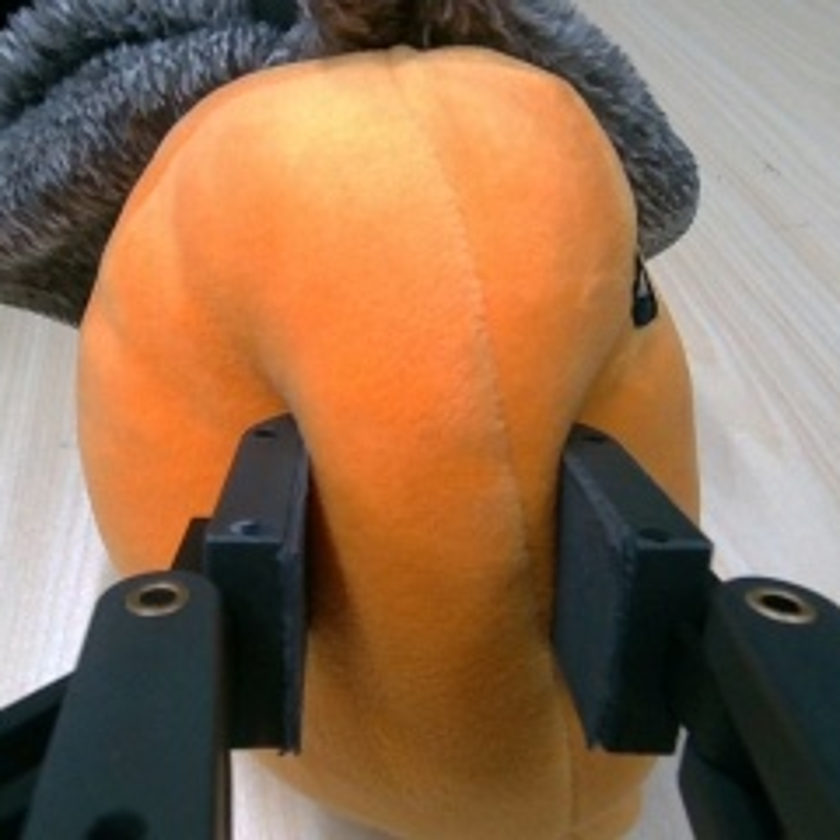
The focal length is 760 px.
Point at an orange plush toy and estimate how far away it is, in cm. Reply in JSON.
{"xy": [376, 278], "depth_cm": 8.2}
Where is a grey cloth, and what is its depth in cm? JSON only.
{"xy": [103, 68], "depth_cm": 13.5}
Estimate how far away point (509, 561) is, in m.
0.086
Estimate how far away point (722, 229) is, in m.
0.303
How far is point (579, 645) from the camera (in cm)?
8.1
